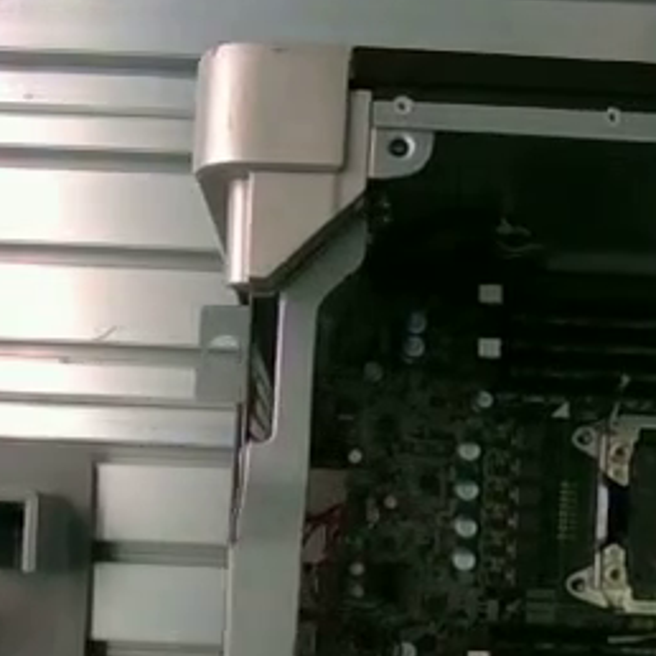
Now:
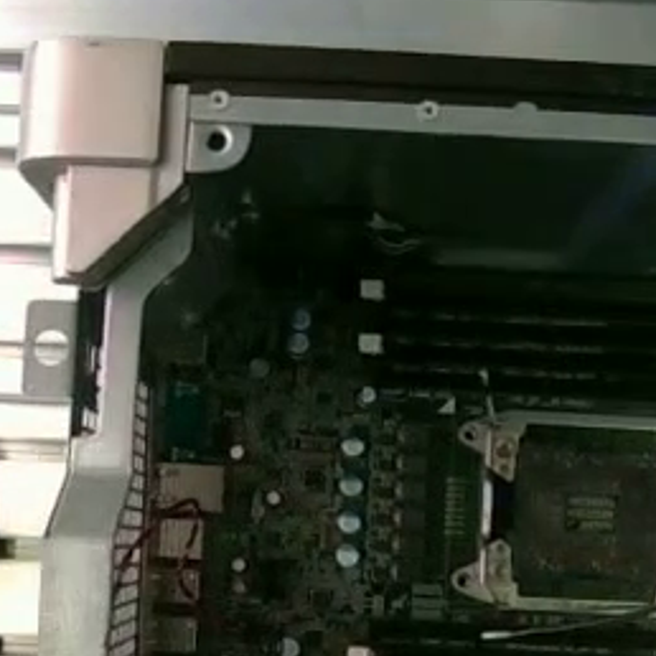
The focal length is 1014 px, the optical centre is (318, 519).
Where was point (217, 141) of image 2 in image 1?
[399, 147]
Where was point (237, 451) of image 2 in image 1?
[355, 455]
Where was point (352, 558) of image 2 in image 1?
[468, 562]
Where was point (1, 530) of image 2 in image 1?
[107, 533]
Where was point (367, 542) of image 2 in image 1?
[481, 546]
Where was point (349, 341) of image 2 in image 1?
[467, 346]
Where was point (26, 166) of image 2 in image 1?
[204, 172]
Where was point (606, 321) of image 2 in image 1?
out of view
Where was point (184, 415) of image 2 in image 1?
hidden
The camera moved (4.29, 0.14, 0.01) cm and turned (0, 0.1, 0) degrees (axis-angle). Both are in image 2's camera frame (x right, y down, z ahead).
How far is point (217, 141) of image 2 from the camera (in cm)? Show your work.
Same point in image 1: (399, 147)
Lens distortion: small
Without the rotation = (399, 147) rotated by (0, -0.1, 0) degrees = (397, 147)
Shift in x = 397 - 217 = 180 px
Pixels from centre = 397 - 318 = 79 px
Depth = (focal length · move right - pixels from centre · move ahead) / shift = (1014 · 4.29 - 79 · 0.01) / 180 = (4350.06 - 0.79) / 180 = 4349.27 / 180 = 24.2 cm
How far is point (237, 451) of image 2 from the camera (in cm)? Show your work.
Same point in image 1: (355, 455)
Lens distortion: small
Without the rotation = (355, 455) rotated by (0, -0.1, 0) degrees = (353, 455)
Shift in x = 353 - 237 = 116 px
Pixels from centre = 353 - 318 = 35 px
Depth = (focal length · move right - pixels from centre · move ahead) / shift = (1014 · 4.29 - 35 · 0.01) / 116 = (4350.06 - 0.35) / 116 = 4349.71 / 116 = 37.5 cm
